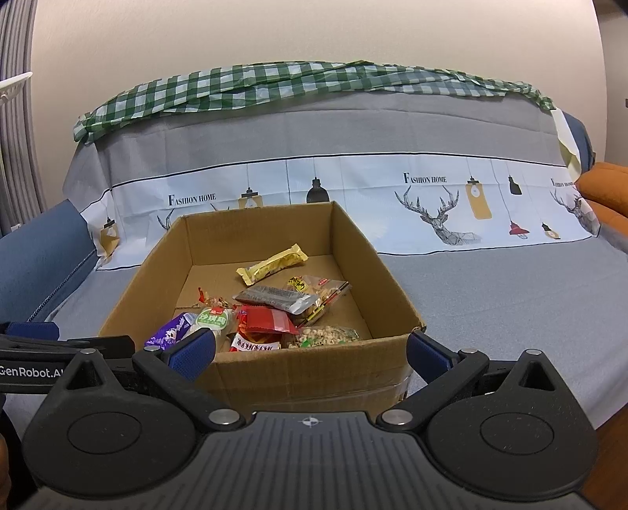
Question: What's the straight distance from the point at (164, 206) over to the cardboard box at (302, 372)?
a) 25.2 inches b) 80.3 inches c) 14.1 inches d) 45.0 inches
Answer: a)

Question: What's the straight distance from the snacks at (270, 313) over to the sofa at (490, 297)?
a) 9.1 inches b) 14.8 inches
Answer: b)

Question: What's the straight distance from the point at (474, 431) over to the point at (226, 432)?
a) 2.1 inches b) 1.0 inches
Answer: a)

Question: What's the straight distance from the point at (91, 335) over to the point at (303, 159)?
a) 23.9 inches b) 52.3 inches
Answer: a)

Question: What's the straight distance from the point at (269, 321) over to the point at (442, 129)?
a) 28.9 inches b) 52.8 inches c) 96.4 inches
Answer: a)

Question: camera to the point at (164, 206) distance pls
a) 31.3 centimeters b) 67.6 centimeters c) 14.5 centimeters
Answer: b)

